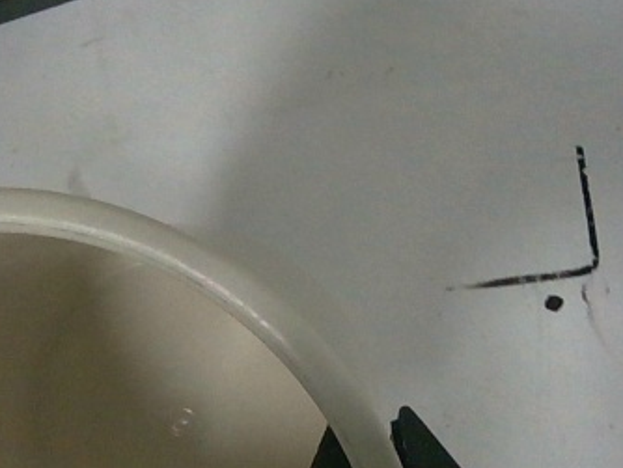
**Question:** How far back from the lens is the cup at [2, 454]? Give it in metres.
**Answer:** 0.147

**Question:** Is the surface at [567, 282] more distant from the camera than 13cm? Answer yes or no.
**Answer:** Yes.

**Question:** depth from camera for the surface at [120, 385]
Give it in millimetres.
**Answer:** 157

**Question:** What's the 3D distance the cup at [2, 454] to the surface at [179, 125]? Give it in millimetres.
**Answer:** 136

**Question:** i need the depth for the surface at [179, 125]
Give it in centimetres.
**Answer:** 25.4

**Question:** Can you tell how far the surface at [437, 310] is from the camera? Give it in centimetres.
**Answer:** 22.3

